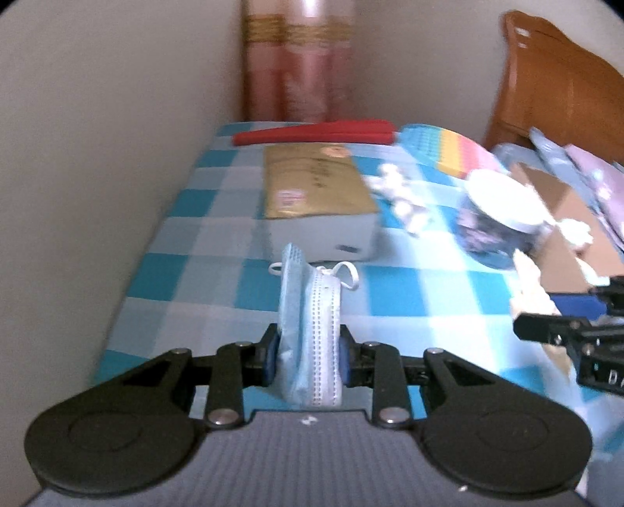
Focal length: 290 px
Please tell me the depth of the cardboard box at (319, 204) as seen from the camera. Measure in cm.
22.5 cm.
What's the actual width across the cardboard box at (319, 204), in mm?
Looks like 90 mm.
